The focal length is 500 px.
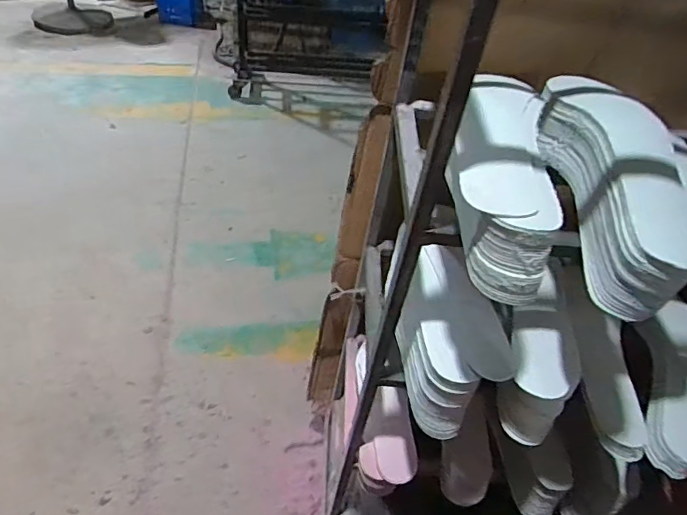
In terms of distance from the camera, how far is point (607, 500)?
0.639 metres

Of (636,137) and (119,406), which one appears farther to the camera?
(119,406)

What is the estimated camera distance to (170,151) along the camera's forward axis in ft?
7.033

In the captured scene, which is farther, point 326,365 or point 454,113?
point 326,365

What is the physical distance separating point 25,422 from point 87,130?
61.45 inches

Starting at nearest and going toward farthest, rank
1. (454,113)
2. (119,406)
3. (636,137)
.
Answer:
(454,113)
(636,137)
(119,406)

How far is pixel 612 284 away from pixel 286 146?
6.460 ft

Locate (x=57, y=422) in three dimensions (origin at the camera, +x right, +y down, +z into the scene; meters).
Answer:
(-0.638, 0.366, 1.096)

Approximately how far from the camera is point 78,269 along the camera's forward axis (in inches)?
59.52

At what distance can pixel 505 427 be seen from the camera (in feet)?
1.707

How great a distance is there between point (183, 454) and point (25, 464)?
31.4 centimetres

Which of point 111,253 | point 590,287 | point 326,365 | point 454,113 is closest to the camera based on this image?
point 454,113

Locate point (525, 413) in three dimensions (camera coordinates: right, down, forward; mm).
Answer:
(179, 153, 500)

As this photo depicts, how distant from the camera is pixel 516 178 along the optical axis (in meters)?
0.359

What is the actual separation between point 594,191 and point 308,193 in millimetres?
1497

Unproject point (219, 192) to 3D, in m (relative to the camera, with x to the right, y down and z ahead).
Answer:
(-0.481, -0.254, 1.922)

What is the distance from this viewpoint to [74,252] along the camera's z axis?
1569 mm

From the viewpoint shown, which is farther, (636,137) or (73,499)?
(73,499)

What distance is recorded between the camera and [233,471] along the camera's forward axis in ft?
3.457

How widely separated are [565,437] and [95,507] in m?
0.870

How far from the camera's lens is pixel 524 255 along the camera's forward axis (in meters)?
0.336

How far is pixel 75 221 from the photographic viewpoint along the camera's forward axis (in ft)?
5.582

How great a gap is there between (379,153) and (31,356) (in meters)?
1.097
